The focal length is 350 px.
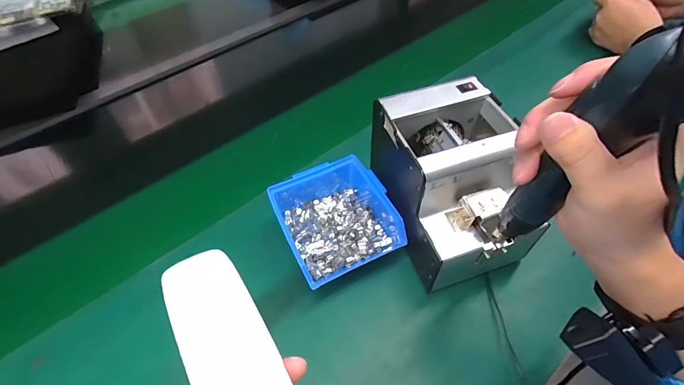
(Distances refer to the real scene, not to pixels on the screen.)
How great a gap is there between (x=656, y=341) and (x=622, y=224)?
88 mm

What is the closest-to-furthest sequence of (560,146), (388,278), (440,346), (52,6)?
(560,146), (440,346), (388,278), (52,6)

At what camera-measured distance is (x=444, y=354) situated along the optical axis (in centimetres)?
35.9

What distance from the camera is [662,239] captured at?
0.680 feet

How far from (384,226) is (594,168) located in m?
0.27

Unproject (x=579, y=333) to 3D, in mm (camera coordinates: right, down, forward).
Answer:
(162, 96, 236)

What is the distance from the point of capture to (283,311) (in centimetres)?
38.5

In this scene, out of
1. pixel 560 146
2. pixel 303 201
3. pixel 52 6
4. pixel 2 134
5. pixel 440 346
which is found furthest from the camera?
pixel 52 6

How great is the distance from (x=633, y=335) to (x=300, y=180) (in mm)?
332

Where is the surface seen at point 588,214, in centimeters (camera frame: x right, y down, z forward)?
(13.9, 1.2, 19.5)

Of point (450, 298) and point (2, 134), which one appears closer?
point (450, 298)

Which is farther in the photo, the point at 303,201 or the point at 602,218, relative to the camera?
the point at 303,201

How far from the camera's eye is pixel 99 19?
0.98 metres

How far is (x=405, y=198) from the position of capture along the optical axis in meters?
0.37

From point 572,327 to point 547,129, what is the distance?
14.7cm

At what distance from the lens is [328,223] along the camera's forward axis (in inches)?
17.30

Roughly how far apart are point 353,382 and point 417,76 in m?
0.57

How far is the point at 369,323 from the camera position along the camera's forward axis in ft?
1.25

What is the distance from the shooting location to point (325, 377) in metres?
0.34

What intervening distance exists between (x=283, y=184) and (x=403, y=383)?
251mm

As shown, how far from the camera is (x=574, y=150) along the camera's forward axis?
18.2 cm

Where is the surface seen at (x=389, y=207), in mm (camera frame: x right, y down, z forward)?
(54, 17, 398)

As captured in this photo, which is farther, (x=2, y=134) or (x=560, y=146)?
(x=2, y=134)
